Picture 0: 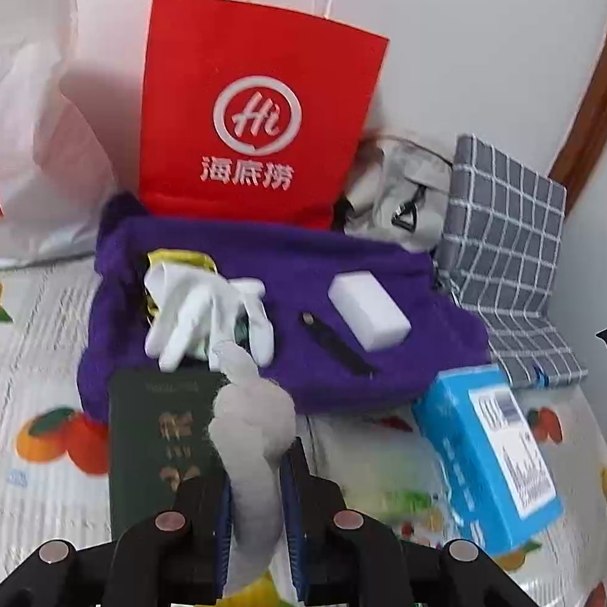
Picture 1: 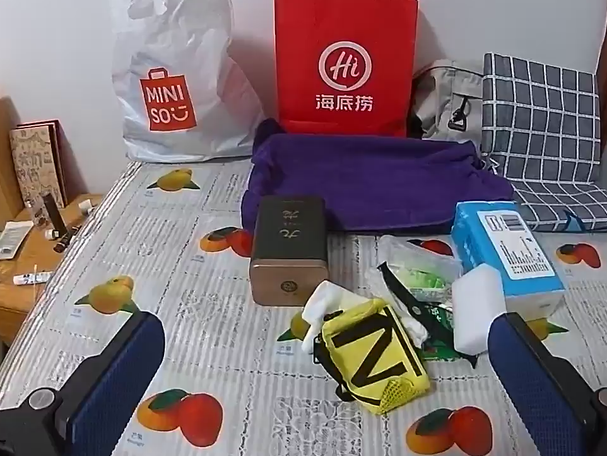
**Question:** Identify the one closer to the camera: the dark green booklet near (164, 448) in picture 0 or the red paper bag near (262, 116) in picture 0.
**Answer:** The dark green booklet.

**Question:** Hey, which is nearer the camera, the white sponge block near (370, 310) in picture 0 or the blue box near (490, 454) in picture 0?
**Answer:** The blue box.

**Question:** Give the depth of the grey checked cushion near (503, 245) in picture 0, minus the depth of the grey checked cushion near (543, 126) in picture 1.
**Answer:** -7.8 inches.

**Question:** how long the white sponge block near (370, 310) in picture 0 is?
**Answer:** 3.5 inches.

